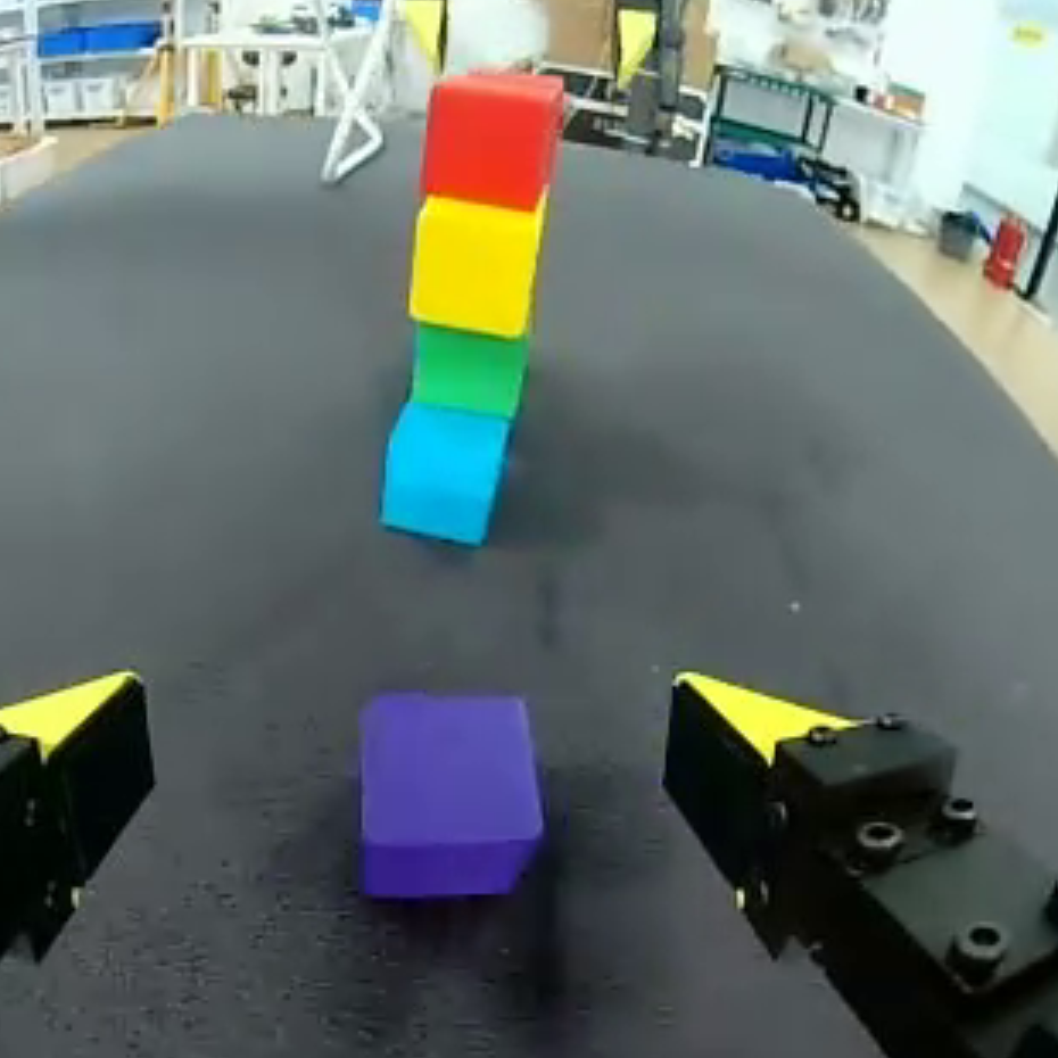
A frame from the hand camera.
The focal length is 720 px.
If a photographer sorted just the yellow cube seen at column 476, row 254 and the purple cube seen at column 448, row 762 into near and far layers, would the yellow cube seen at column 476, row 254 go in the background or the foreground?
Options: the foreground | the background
the background
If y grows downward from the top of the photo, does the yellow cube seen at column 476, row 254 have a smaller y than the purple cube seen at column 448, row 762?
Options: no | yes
yes
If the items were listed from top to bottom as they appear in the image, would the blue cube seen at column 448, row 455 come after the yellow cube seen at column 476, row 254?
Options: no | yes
yes
